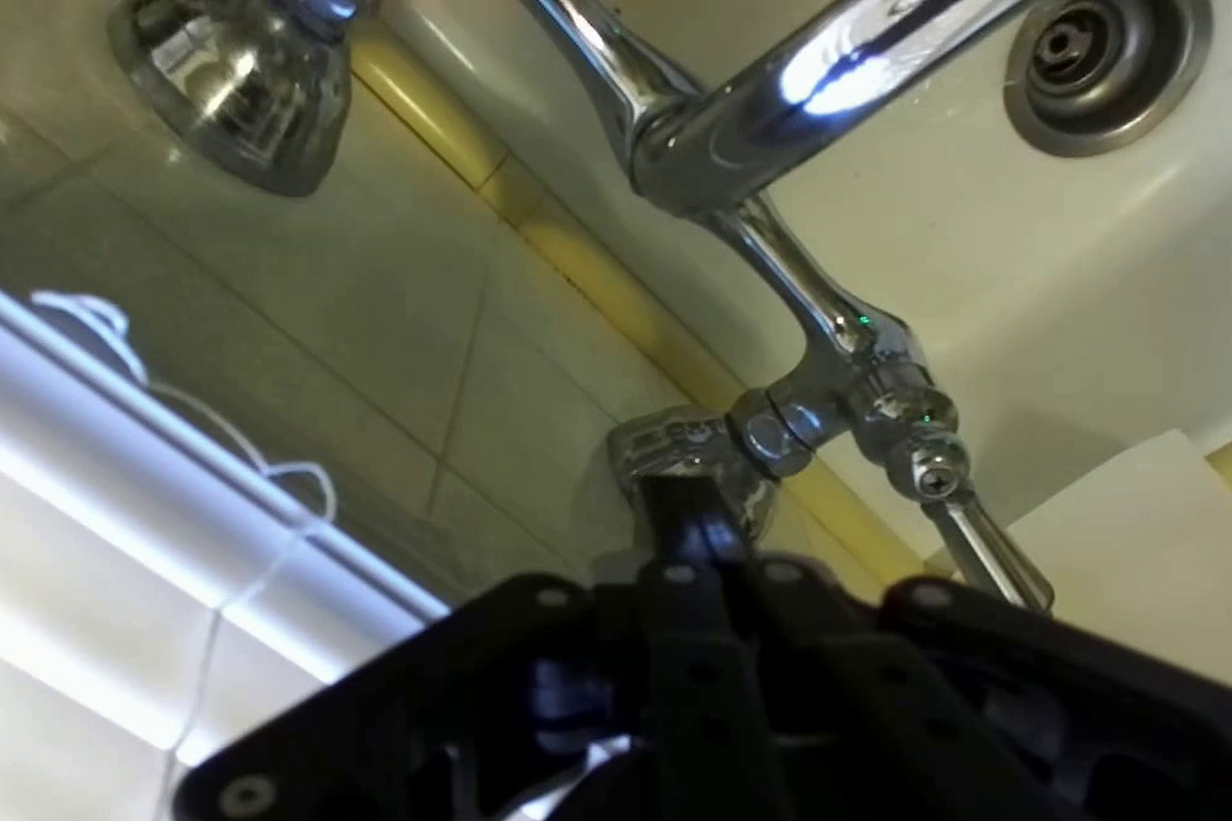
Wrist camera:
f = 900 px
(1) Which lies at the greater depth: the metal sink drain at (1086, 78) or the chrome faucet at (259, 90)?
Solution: The metal sink drain.
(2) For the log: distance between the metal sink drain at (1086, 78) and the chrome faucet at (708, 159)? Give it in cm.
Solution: Approx. 43.5 cm.
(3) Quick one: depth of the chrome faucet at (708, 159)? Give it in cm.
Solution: Approx. 23.0 cm.
